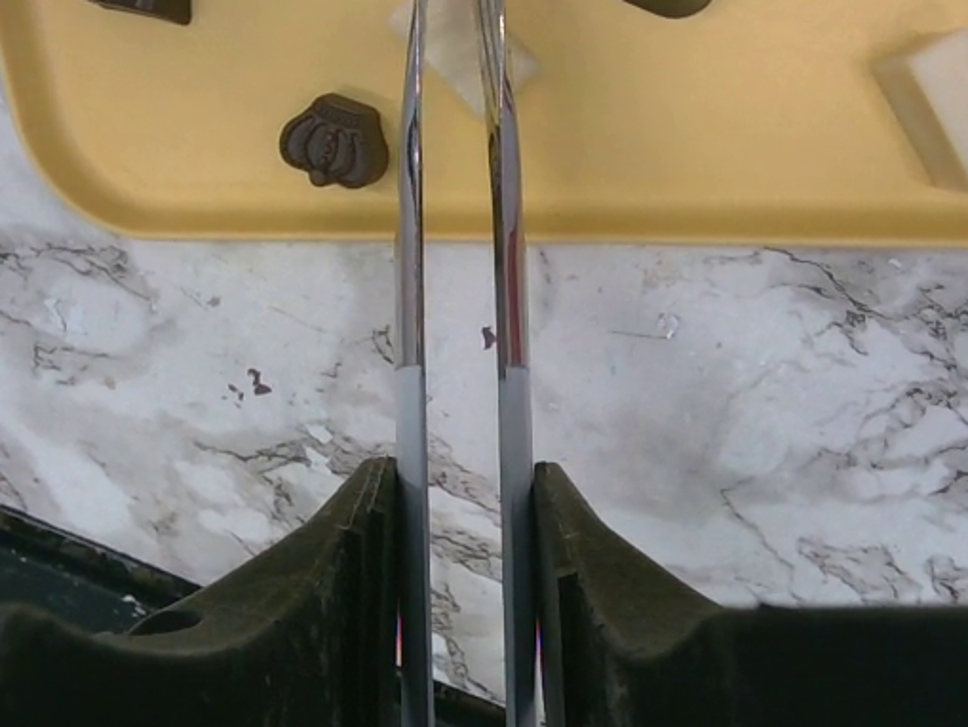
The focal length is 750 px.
Starting from the centre of the picture, which direction leads toward the yellow tray at pixel 738,124, left or right?
Answer:
Right
If this photo were rotated 180 degrees, which side would the cream-white cube at pixel 967,134 be on, left or right?
Answer:
Left
Which side of the image has the cream-white cube at pixel 967,134 in it, right or left?
Answer:
Right
